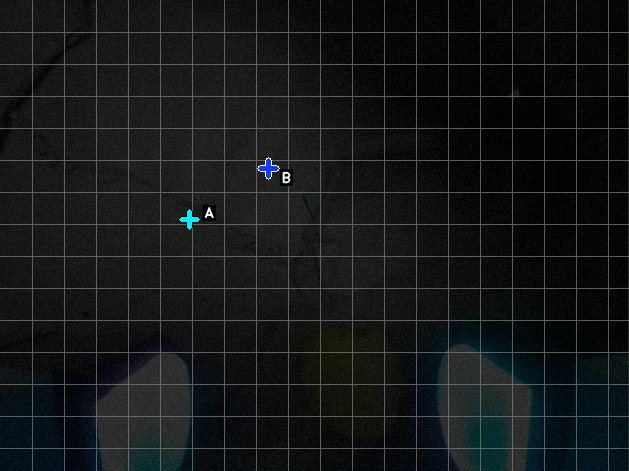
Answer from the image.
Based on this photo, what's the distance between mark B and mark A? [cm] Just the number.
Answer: 3.1
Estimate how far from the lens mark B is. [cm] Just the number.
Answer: 11.0
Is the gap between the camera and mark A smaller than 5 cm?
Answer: no
